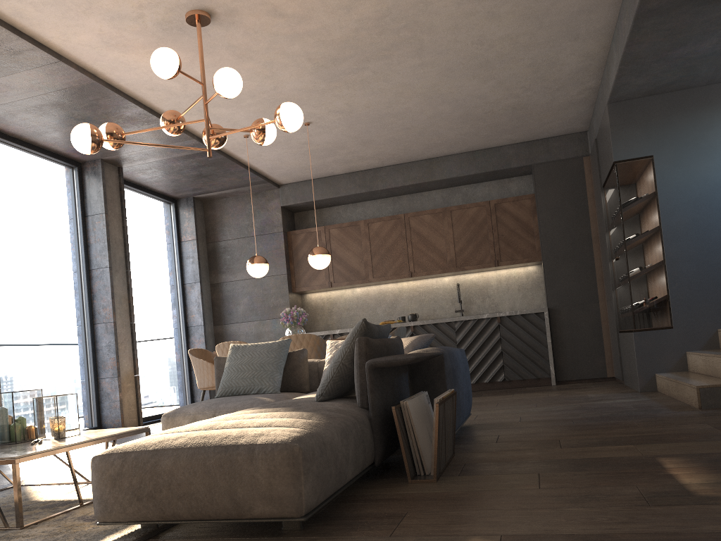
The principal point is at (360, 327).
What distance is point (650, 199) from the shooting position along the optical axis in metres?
5.82

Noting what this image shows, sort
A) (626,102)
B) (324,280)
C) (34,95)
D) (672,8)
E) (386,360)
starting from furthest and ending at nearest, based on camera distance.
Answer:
(324,280), (626,102), (34,95), (672,8), (386,360)

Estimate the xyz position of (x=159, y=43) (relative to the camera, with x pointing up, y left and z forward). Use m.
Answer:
(2.12, 1.50, 4.65)

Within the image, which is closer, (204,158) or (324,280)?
(204,158)

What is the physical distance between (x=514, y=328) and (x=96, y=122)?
5.16m

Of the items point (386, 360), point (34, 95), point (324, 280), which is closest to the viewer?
point (386, 360)

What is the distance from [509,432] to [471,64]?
3.32 m

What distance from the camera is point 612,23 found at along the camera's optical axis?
500 centimetres

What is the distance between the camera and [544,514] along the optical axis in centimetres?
213

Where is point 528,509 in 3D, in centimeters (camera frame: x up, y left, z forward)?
(-65, -60, 221)

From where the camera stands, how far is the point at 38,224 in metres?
6.25

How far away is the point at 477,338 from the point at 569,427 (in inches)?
151

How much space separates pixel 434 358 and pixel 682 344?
10.6 ft

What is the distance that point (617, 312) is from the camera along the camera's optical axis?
6.79 m

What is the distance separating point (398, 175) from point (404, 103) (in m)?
2.01

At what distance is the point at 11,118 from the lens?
5.60 m

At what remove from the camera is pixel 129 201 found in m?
7.76

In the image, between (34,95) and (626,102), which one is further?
(626,102)

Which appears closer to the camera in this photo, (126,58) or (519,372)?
(126,58)

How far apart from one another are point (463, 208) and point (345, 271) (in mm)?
1792

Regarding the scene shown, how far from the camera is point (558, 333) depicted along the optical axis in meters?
7.63

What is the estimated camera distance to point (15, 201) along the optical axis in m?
6.00

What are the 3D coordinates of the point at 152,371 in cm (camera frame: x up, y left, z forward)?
(-56, 262, 784)
